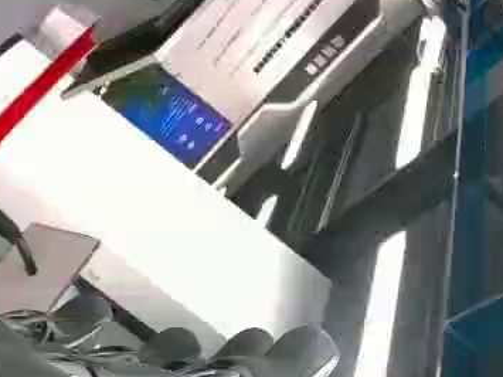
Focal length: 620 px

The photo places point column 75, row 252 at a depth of 5 feet.
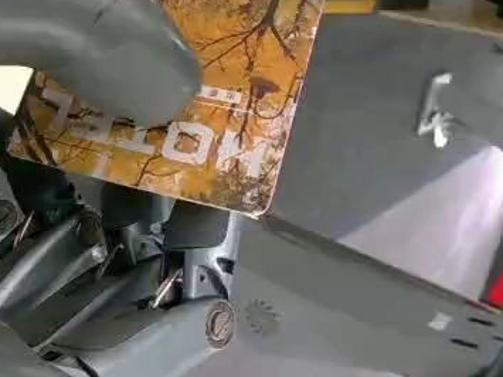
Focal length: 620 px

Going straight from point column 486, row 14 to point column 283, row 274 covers 4 feet.
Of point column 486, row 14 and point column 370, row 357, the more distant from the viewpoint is point column 486, row 14.
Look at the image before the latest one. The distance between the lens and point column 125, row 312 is 12 feet.
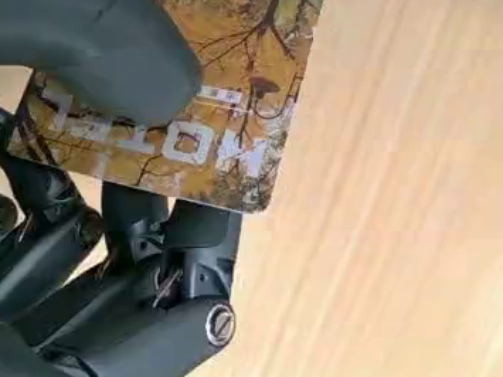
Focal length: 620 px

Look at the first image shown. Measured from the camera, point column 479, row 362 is 8 feet away.
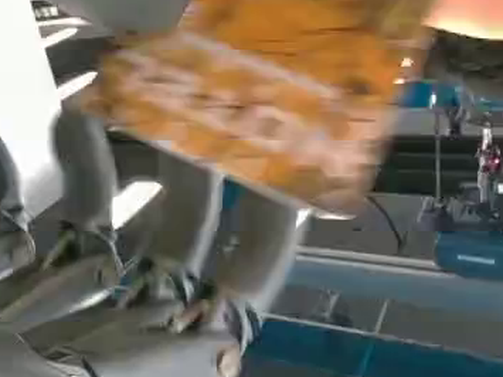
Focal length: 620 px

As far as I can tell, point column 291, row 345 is 7 feet from the camera.
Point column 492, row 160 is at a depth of 7 feet.
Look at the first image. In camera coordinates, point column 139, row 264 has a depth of 11 feet.
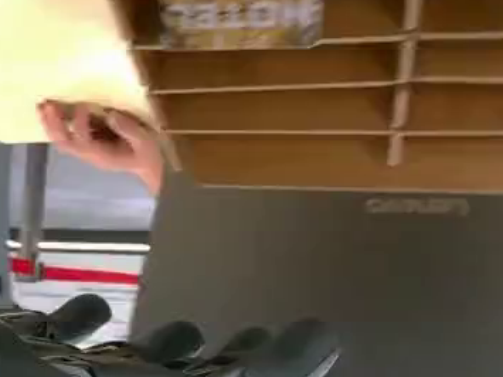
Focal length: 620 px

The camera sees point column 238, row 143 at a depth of 1 foot.
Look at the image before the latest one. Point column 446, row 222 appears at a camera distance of 7 feet.
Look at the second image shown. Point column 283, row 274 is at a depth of 5 feet.
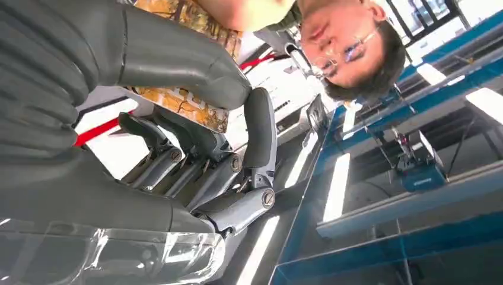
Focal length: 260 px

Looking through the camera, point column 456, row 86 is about 10 feet away.
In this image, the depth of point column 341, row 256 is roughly 7 feet.
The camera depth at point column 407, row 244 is 6 feet.
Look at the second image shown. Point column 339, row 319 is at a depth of 4 feet.
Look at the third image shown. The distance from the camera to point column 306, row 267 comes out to 1 foot.
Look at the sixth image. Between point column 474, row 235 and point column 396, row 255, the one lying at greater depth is point column 396, row 255.
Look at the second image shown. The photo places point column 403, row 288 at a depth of 4 feet.
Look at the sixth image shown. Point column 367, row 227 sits 7 feet from the camera.
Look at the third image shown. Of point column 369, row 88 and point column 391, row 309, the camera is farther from point column 391, row 309.
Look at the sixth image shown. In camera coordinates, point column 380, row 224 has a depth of 7 feet.
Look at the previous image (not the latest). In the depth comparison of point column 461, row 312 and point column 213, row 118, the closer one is point column 213, row 118.
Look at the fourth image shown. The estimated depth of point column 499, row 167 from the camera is 7 feet.
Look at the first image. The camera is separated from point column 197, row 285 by 12 feet.
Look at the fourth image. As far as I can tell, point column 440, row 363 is 7 feet from the camera.
